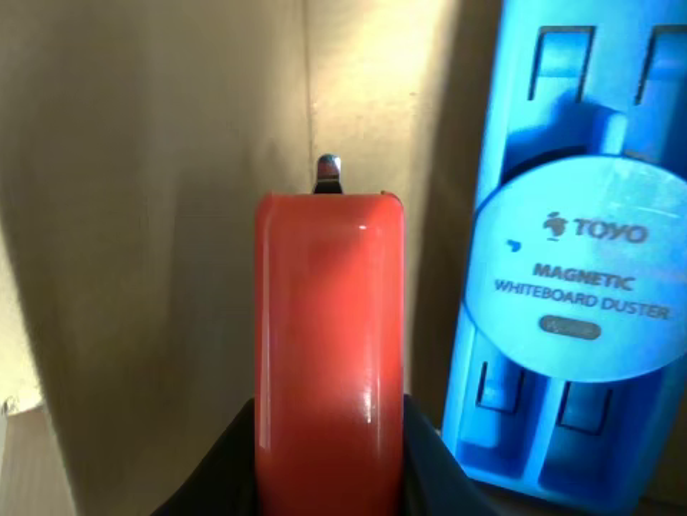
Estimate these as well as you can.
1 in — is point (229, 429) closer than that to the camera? No.
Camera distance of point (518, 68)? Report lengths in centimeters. Approximately 10.6 cm.
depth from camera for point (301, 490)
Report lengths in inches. Maybe 2.7 in.
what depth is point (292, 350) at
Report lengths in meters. About 0.071 m.
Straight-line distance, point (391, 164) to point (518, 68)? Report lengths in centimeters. Roughly 4.6 cm in a straight line.
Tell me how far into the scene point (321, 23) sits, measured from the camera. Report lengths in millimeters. That's 136 mm.
